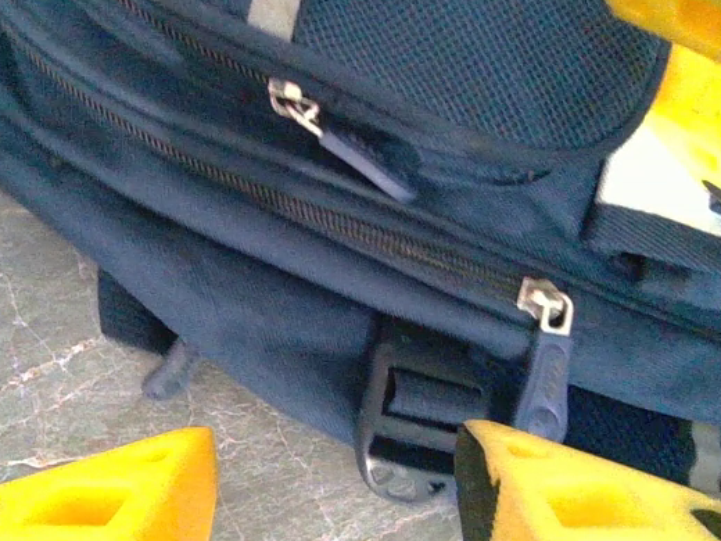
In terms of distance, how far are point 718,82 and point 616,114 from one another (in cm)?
3.2

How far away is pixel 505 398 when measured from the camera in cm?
15.2

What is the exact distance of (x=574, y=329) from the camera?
0.153m

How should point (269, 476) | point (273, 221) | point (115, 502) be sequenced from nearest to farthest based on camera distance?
1. point (115, 502)
2. point (273, 221)
3. point (269, 476)

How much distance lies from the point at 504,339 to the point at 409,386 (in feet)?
0.093

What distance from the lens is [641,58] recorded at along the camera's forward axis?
128mm

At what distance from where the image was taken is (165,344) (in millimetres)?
176

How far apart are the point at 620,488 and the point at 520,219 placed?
8.6 cm

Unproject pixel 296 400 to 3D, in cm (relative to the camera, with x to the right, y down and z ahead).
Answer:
(-1.9, 3.7, 15.8)

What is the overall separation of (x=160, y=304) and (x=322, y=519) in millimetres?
90

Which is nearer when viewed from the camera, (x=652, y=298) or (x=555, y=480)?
(x=555, y=480)

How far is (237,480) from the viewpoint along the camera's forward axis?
0.176 m

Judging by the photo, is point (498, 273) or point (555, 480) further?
point (498, 273)

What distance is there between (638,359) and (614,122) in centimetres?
6.9

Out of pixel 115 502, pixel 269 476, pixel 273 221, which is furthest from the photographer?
pixel 269 476

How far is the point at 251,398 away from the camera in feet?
0.601

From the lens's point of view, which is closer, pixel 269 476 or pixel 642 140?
pixel 642 140

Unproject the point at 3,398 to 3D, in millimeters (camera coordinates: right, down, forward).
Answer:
(-108, 39, 159)

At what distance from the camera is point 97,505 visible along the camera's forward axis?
0.236ft

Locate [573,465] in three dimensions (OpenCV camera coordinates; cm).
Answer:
(2.9, 2.6, 7.6)

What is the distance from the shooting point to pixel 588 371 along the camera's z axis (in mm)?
156

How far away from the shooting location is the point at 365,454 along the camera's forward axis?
0.146 m

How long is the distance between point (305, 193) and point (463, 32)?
0.053 m
